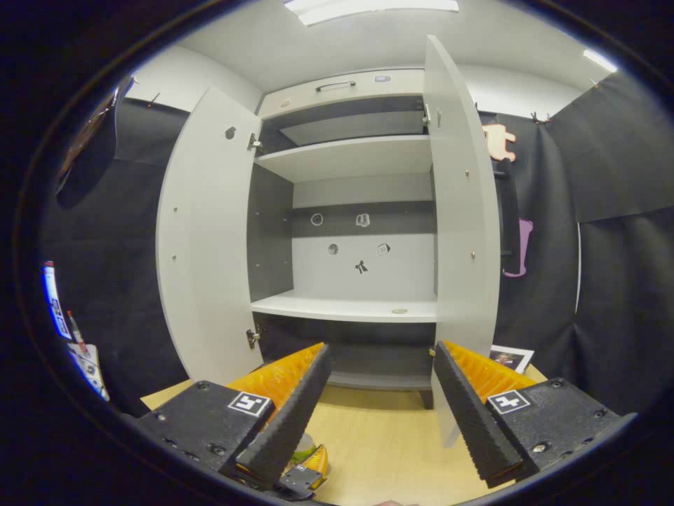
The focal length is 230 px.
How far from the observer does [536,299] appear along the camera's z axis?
0.709 meters

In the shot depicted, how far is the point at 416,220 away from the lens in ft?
2.244

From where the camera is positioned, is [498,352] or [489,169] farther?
[498,352]

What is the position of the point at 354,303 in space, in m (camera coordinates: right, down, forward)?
(0.043, 0.151, 0.575)

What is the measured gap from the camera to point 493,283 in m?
0.157

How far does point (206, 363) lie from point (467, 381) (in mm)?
509

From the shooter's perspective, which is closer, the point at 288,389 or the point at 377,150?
the point at 288,389

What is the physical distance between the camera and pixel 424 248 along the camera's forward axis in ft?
2.231

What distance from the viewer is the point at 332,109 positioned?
0.507 m

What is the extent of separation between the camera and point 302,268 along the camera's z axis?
2.720 feet

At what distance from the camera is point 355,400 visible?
1.699ft

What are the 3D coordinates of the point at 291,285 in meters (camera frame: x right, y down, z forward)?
(-0.176, 0.137, 0.828)

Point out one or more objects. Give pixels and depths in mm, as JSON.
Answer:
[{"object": "picture card", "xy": [509, 358], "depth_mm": 443}, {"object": "cabinet shelves", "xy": [347, 307], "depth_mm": 542}]

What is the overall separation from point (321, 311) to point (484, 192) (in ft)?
1.435

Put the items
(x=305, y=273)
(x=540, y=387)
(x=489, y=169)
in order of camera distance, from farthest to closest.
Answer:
(x=305, y=273) → (x=489, y=169) → (x=540, y=387)

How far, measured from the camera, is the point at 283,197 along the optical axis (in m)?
0.747

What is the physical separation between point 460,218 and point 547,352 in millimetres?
1202

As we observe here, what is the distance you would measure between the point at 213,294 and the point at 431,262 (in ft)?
2.069
